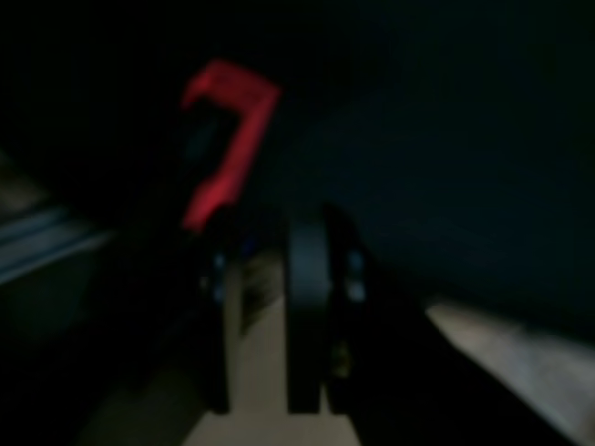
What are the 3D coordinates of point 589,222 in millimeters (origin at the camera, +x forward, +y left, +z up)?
(159, -91, 0)

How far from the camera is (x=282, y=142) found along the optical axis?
189mm

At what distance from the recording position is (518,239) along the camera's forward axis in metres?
0.168

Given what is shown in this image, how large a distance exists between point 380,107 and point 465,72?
2.8 cm

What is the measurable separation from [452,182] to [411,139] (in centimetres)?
2.0

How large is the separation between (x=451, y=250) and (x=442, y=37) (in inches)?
2.75

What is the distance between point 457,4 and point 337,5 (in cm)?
3.8

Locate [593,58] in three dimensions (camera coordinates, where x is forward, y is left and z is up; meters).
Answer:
(0.148, -0.084, 0.046)

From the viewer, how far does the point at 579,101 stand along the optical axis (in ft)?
0.499

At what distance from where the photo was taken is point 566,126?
15.5 centimetres

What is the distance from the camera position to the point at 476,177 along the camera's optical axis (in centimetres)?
16.8

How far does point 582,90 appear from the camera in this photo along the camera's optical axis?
15.1 centimetres

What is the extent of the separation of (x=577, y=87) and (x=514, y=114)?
18 mm

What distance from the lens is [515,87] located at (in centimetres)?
15.8

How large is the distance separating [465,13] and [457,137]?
37 mm

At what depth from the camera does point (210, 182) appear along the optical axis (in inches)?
7.63

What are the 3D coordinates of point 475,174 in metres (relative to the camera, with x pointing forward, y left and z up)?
(0.168, -0.058, 0.016)

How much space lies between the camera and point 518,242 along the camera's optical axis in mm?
168
